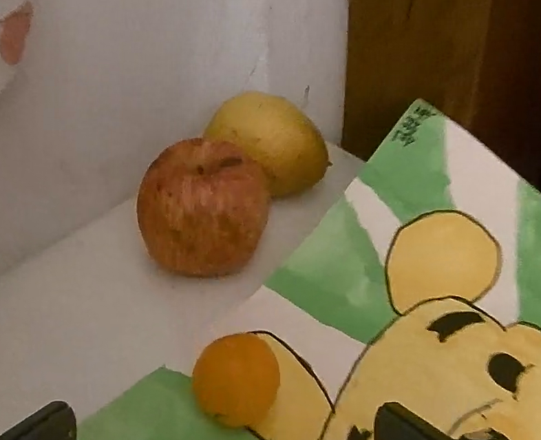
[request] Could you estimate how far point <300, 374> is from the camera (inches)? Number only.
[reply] 8.2
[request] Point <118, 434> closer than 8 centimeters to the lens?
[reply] No
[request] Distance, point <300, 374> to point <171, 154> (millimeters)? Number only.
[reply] 117
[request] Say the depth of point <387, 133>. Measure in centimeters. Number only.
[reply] 28.7
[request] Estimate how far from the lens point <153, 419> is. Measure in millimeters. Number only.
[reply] 188
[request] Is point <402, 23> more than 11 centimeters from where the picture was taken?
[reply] Yes
